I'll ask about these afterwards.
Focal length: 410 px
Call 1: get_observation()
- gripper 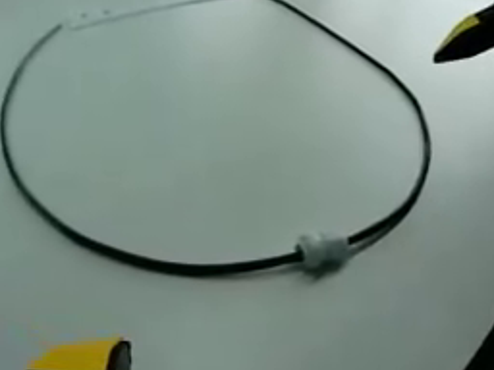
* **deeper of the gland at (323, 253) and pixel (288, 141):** Pixel (288, 141).
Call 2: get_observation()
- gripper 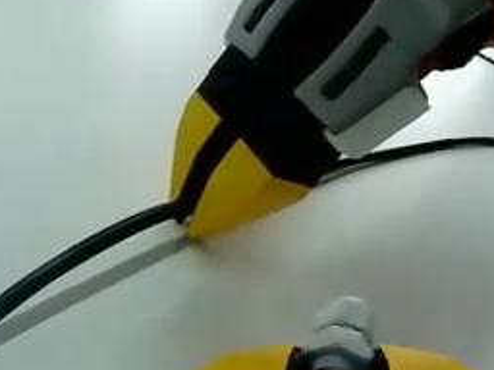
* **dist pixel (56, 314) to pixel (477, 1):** 0.164 metres.
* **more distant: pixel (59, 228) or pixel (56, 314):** Pixel (59, 228).
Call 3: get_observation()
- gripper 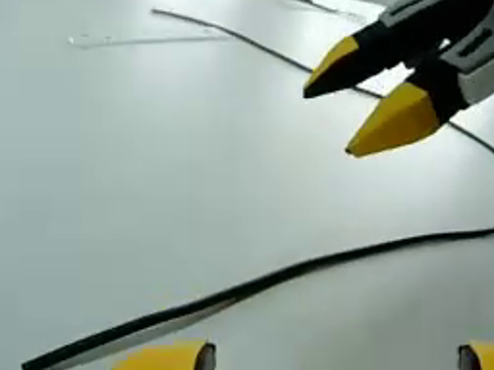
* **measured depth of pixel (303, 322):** 0.243 metres.
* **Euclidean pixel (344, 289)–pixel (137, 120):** 0.253 metres.
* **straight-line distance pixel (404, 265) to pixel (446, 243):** 0.071 metres.
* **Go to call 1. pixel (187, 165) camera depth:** 0.325 metres.
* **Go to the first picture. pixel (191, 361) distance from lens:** 0.210 metres.
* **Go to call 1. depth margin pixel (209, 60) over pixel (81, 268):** 0.209 metres.
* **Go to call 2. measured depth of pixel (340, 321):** 0.128 metres.
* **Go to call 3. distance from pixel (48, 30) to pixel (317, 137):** 0.437 metres.
